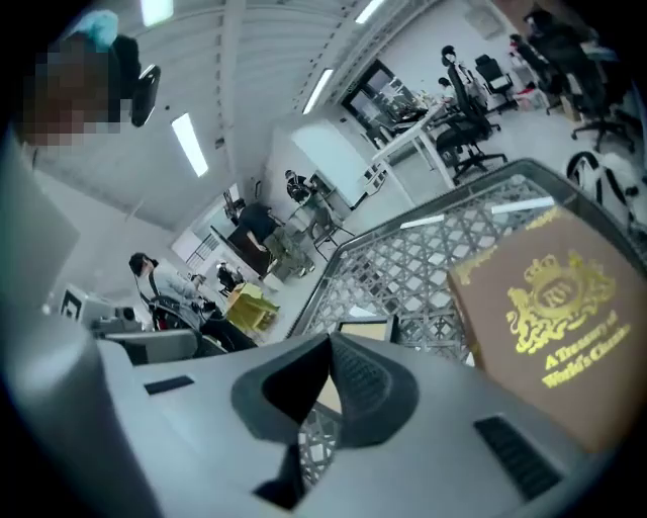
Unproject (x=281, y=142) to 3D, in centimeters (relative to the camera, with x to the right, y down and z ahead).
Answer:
(-116.6, -282.4, 310.0)

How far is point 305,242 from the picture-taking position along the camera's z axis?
4048mm

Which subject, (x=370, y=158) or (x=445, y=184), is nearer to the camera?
(x=445, y=184)

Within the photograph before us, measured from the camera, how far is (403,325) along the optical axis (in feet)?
0.64

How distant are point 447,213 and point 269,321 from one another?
2.73 metres

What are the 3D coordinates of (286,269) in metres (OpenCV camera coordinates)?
(-1.041, 0.284, 3.621)

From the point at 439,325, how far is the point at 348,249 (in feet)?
1.24

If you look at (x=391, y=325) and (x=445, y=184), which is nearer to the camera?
(x=391, y=325)

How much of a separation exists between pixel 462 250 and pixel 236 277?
4501mm

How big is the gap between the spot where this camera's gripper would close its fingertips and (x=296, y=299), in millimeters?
2275

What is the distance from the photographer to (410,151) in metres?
3.34

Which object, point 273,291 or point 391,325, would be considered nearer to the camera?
point 391,325

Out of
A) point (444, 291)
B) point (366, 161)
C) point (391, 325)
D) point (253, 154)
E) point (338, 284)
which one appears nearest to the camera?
point (444, 291)

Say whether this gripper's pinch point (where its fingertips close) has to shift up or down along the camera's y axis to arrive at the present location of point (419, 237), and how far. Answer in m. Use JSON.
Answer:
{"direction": "up", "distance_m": 0.097}

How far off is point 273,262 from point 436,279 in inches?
139.61

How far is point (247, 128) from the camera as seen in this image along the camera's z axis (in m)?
2.25

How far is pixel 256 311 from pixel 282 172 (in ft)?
12.65

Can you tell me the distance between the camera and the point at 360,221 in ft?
8.82

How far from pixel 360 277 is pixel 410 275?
0.429 ft

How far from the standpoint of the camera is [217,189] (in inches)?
116.96

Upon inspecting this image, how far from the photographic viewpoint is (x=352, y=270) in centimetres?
40.6

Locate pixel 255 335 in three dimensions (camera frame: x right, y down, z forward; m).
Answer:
(-1.290, 1.349, 2.335)

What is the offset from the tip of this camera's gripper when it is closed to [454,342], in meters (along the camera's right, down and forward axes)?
(0.146, 0.041, 0.022)

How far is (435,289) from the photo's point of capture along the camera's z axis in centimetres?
19.4

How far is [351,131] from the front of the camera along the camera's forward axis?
3.73 meters

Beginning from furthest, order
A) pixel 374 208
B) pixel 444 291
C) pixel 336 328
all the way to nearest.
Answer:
pixel 374 208
pixel 336 328
pixel 444 291

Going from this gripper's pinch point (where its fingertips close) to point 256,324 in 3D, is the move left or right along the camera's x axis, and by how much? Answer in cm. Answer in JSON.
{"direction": "left", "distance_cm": 103.9}
